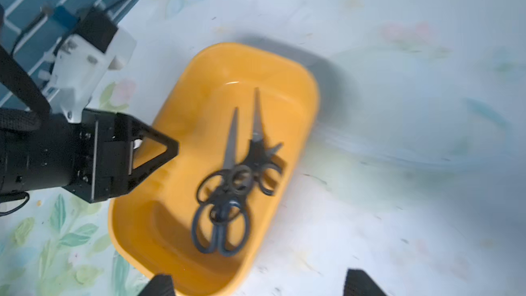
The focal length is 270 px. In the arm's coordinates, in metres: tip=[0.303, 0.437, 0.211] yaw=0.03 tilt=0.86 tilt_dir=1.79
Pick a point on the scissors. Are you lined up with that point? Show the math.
Scissors: at (239, 177)
Spot straight below the gripper: (294, 254)
Error right in the image ≈ -0.061 m
Error up in the image ≈ 0.078 m
Image right, in the arm's axes = (cos(yaw), sin(yaw)) = (cos(0.03), sin(0.03)) = (1.000, 0.030)
Image up, in the arm's axes = (-sin(yaw), cos(yaw)) = (-0.030, 1.000)
Move = error right × image right + error up × image up = -0.061 × (1.000, 0.030) + 0.078 × (-0.030, 1.000) = (-0.063, 0.076) m
Target = tip + move = (0.303, 0.437) + (-0.063, 0.076) = (0.240, 0.513) m
Distance to move = √((-0.063)² + 0.076²) = 0.099 m
Lined up (within 0.02 m)? 0.099 ≥ 0.02, so no
